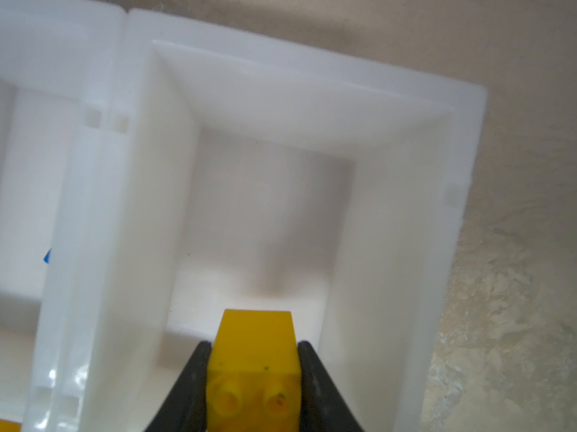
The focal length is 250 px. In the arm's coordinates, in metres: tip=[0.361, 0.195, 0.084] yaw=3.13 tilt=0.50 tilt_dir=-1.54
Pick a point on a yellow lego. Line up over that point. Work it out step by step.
Yellow lego: pixel (254, 373)
Going straight down, the gripper lands at: (251, 359)
Gap right in the picture ≈ 0.002 m
Gap up in the picture ≈ 0.006 m, after correcting for the viewing angle (in raw pixels, the point is below the landing spot)
Picture right, in the arm's axes = (cos(yaw), sin(yaw)) = (cos(3.13), sin(3.13)) = (-1.000, 0.012)
Picture up, in the arm's axes = (-sin(yaw), cos(yaw)) = (-0.012, -1.000)
Move = gap right × picture right + gap up × picture up = 0.002 × (-1.000, 0.012) + 0.006 × (-0.012, -1.000) = (-0.002, -0.006) m
Goal = tip + move = (0.361, 0.195) + (-0.002, -0.006) = (0.359, 0.189) m
Length of the move = √((-0.002)² + (-0.006)²) = 0.006 m
Already lined up (within 0.02 m)? 0.006 < 0.02, so yes
